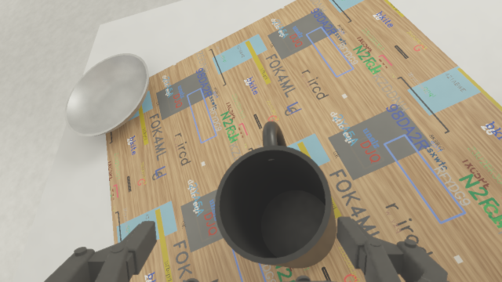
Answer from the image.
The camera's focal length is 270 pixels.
**Question:** How far forward along the gripper's pointing direction does the spot at pixel (183, 38) sit relative to the gripper's fingertips, in inches?
**Answer:** 11.2

**Question:** How far forward, along the gripper's axis, is the mug from the tips of the jaws, in inches?
**Answer:** 3.8

**Question:** How big is the gap between the gripper tips and the bowl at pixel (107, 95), in inches?
**Answer:** 12.9

**Question:** My camera shows the spot at pixel (412, 45); should I move up or down in this frame to point straight at it?
**Answer:** up

**Question:** how far till the fingertips are even with the spot at pixel (412, 45)
[inches]
**Answer:** 6.2

